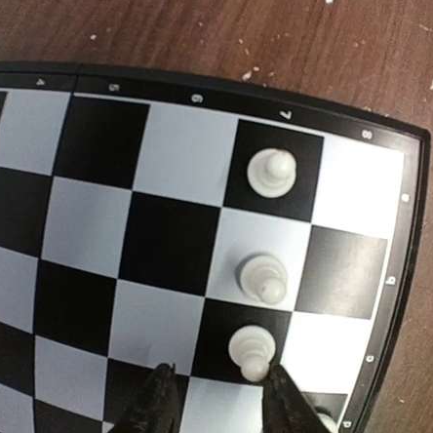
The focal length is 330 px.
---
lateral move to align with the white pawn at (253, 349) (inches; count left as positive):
-0.5
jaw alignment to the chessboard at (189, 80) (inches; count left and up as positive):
[0.4, 3.3]
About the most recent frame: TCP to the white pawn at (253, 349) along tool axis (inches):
0.6
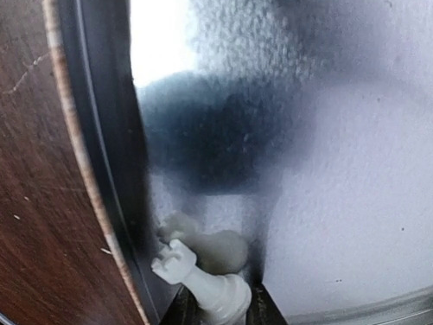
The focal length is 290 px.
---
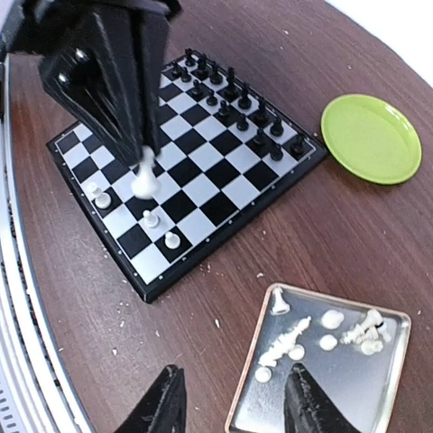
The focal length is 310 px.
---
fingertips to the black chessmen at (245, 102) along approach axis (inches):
14.0
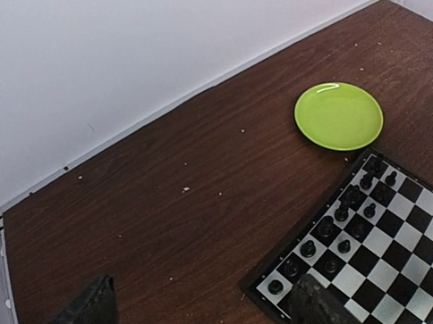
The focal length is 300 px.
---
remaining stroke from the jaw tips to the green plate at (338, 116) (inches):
15.0
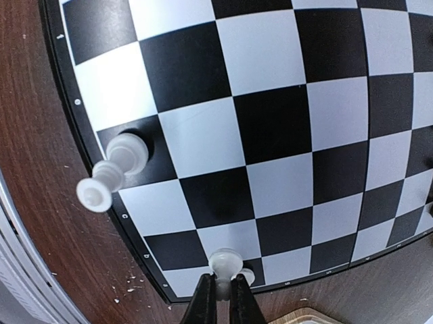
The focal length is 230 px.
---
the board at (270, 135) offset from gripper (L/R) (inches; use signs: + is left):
-0.8
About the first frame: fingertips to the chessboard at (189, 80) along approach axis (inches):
2.3
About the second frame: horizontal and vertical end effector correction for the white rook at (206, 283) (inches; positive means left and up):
[0.2, 0.7]
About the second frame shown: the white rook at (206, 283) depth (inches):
3.1
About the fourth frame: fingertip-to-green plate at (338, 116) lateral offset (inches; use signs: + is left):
-8.9
